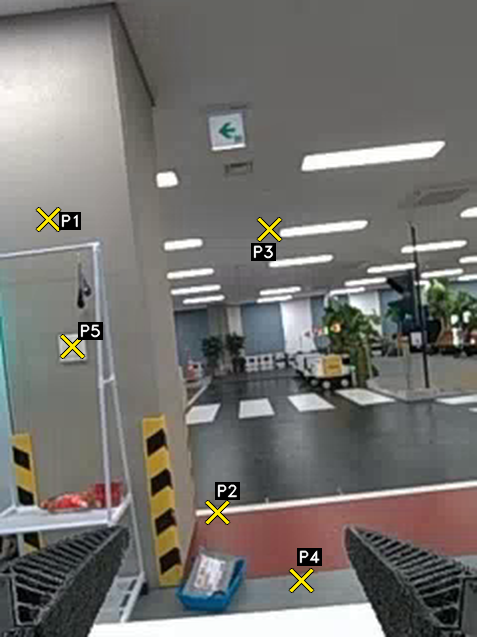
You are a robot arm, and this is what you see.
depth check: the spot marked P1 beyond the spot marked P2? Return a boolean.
False
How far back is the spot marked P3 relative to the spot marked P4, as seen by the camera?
Approximately 14.3 ft.
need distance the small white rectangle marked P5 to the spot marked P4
Approximately 5.0 ft.
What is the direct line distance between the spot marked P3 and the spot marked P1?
Approximately 14.9 ft.
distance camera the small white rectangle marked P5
Approximately 6.4 ft.
